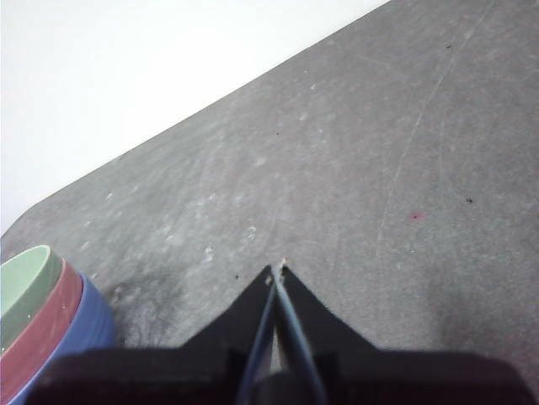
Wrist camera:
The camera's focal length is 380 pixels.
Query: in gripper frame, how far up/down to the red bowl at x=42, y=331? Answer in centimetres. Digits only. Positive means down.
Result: 10.2
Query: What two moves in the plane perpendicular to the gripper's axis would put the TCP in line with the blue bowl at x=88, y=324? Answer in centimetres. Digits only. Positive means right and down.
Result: (-14.1, 11.8)
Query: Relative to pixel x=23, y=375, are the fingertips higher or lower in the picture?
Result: higher
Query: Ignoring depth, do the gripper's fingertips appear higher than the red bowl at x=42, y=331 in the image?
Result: yes
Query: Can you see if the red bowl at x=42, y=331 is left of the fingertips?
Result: yes
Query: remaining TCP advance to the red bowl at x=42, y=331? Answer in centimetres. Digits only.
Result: 9.3
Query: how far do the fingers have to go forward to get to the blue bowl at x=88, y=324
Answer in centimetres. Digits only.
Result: 12.0
